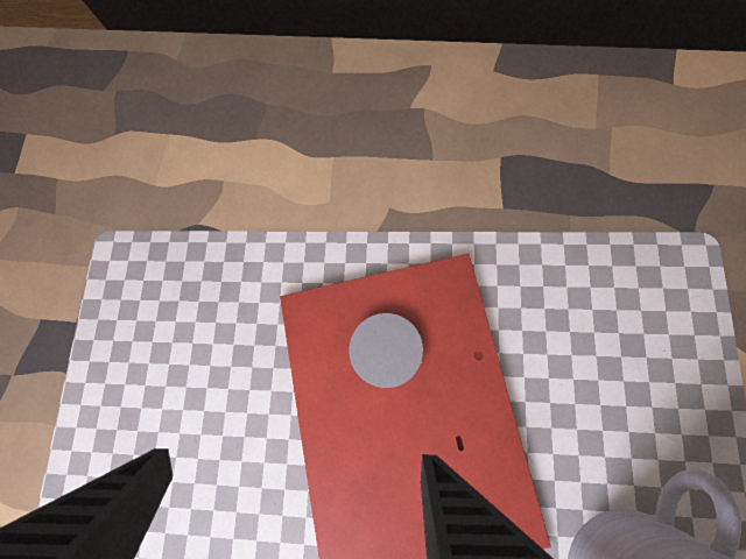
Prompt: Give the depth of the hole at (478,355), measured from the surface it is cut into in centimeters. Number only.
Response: 0.3

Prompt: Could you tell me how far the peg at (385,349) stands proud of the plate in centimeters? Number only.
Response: 0.9

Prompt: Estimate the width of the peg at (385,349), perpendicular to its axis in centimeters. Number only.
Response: 5.5

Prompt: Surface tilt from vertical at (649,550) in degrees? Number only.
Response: 0

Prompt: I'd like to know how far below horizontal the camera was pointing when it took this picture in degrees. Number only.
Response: 74

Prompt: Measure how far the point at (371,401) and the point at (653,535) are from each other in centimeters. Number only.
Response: 18.4

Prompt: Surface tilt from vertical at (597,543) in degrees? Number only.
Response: 0

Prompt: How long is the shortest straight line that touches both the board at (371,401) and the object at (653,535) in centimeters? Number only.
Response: 1.4

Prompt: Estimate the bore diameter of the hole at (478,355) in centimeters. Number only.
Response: 0.7

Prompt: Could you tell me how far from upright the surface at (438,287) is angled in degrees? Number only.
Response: 90

